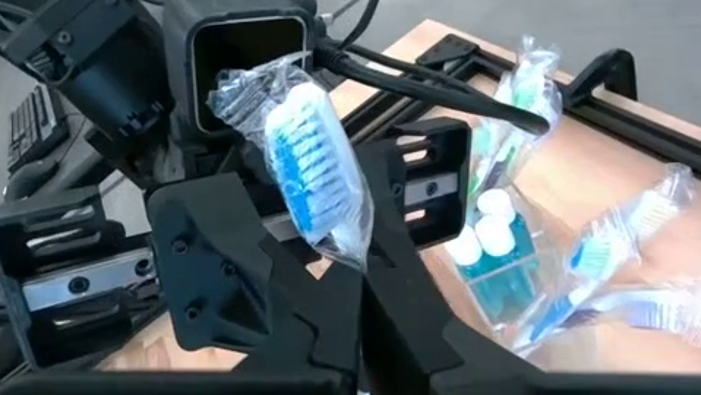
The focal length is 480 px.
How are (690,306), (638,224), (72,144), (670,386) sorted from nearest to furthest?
(670,386), (690,306), (638,224), (72,144)

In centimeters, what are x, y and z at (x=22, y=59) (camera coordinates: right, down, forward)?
(-13.7, -5.8, 18.6)

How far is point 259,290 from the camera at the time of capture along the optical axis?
130 mm

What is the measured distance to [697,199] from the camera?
0.394 m

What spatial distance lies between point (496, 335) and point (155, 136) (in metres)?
0.302

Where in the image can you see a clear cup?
[499, 253]

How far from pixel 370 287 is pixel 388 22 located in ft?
9.452

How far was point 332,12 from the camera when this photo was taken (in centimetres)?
313.4

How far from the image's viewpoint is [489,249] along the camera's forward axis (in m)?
0.350

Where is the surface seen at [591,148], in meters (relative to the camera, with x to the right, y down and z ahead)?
(0.228, -0.047, 0.466)

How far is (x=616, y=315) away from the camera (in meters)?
0.242

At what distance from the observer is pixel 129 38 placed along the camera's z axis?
202 millimetres

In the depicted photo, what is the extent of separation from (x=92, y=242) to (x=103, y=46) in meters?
0.090

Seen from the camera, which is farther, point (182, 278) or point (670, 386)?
point (182, 278)

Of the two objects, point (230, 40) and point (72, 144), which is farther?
point (72, 144)

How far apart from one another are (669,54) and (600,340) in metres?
1.717

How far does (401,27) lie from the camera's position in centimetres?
265.6

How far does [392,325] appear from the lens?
75 millimetres
